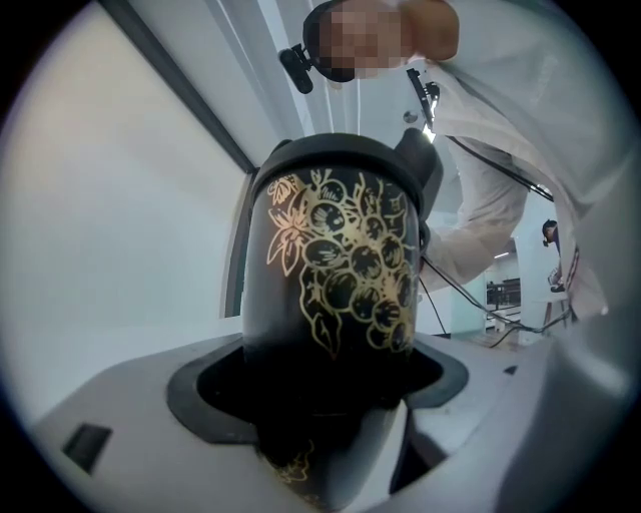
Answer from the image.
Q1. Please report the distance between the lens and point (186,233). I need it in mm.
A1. Its depth is about 614 mm.

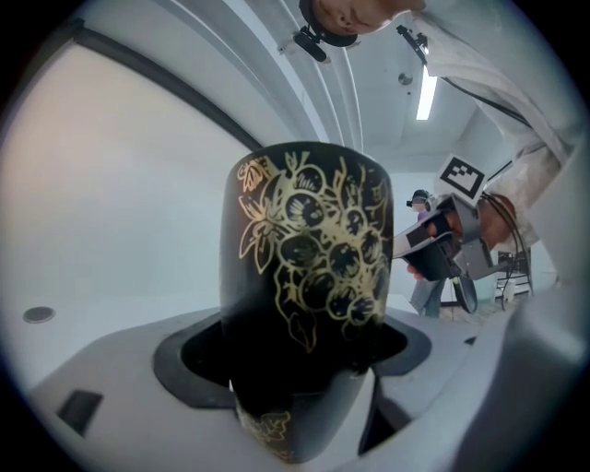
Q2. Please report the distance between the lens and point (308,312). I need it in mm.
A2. Its depth is about 74 mm.

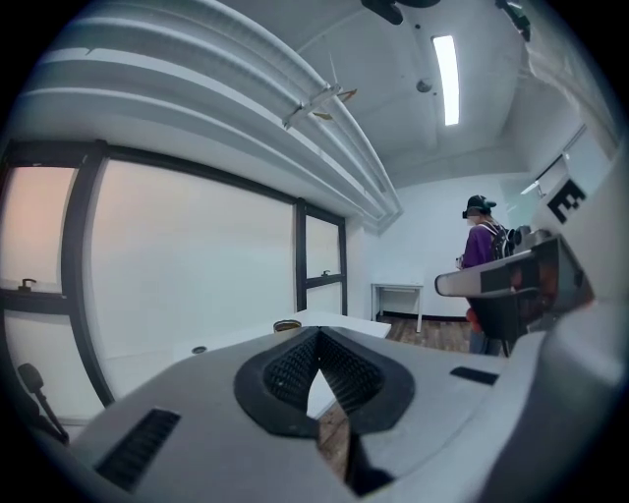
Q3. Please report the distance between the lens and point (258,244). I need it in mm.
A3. Its depth is about 1202 mm.

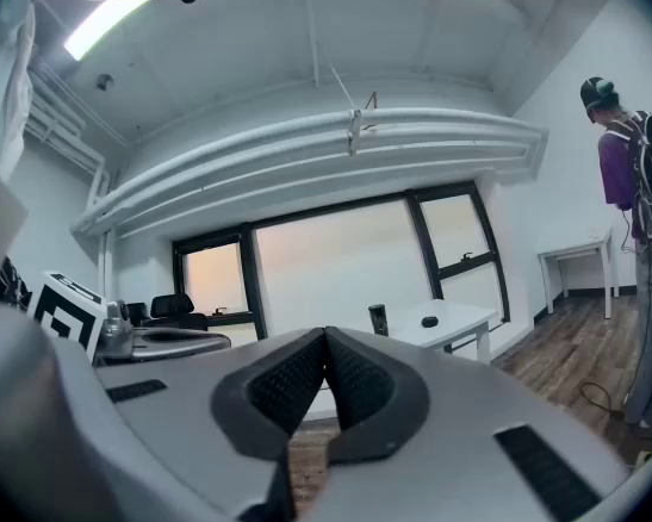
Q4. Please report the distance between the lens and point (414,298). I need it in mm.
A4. Its depth is about 1663 mm.

